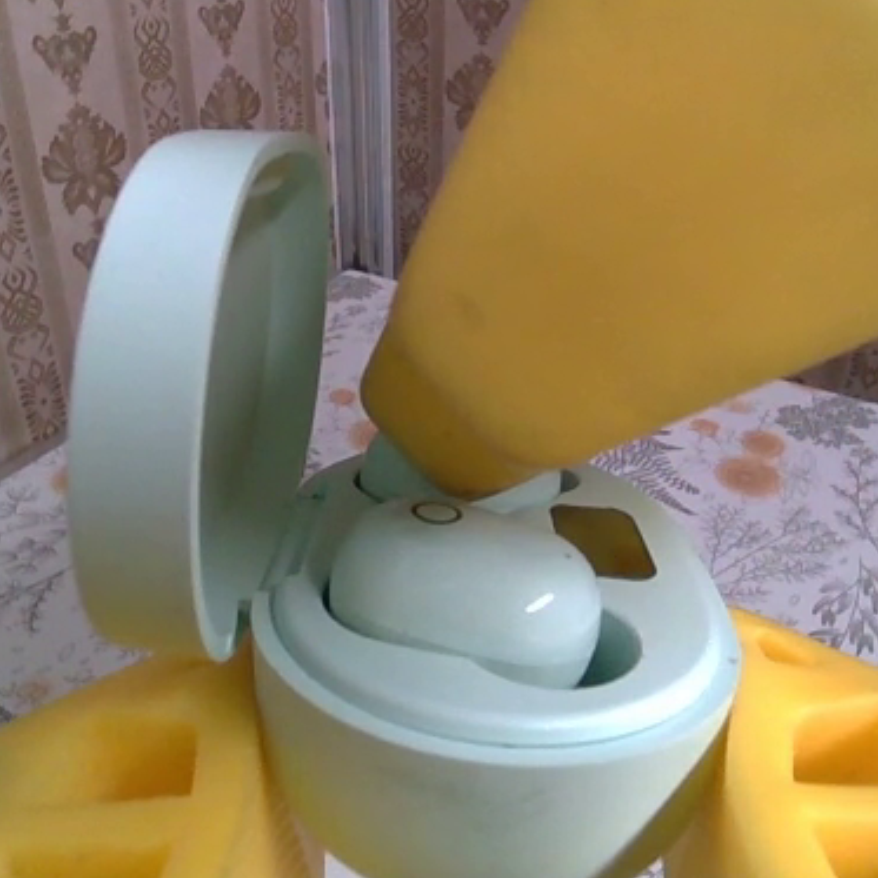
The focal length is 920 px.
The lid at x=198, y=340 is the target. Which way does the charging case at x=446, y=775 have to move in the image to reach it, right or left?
left

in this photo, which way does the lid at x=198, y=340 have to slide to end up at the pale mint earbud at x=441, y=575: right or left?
right

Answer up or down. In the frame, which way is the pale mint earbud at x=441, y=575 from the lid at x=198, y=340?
down

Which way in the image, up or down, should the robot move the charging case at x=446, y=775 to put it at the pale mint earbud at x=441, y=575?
up

